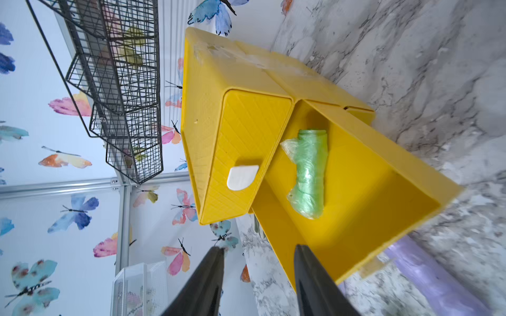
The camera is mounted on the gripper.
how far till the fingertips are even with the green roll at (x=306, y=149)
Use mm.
approximately 133 mm
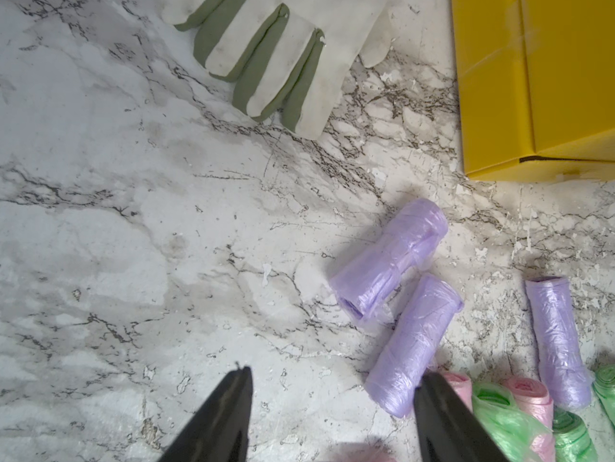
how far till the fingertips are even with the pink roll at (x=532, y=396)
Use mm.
approximately 109 mm
